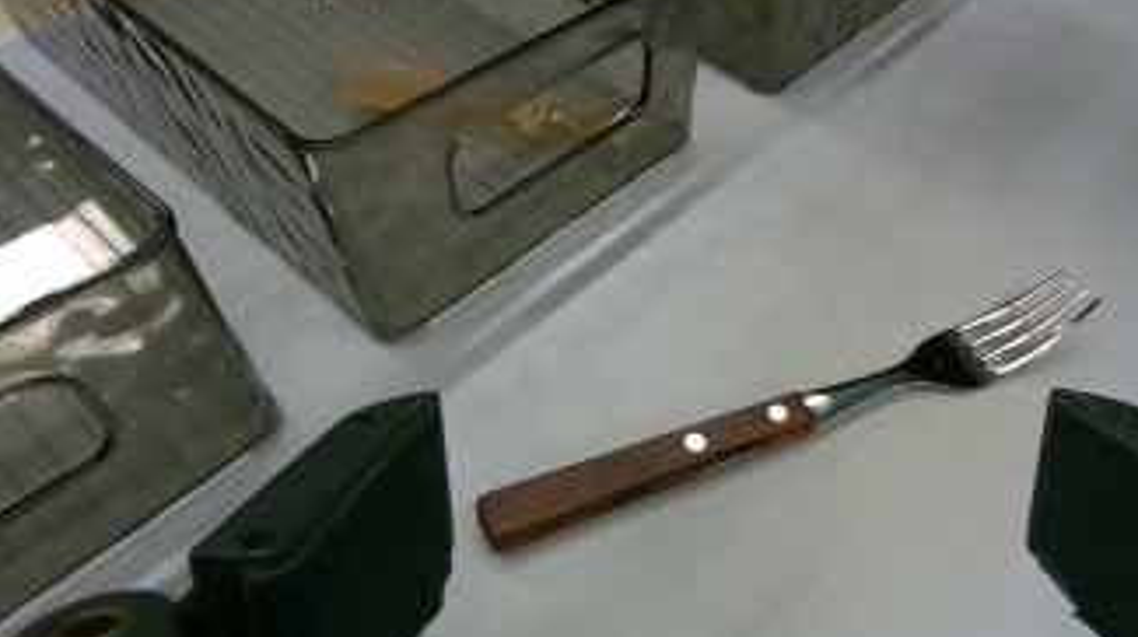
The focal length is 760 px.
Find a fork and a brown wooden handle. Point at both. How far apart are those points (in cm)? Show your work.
Fork: pixel (1010, 334), depth ≈ 25.9 cm
Brown wooden handle: pixel (551, 502), depth ≈ 20.2 cm
Difference in the image plane ≈ 15.4 cm
Depth difference = 25.9 - 20.2 = 5.7 cm
Total distance = sqrt(difference in the image plane^2 + depth difference^2) = sqrt(15.4^2 + 5.7^2) = 16.4 cm
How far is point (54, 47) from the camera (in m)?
0.295
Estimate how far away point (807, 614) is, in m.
0.199
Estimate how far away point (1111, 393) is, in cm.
24.8
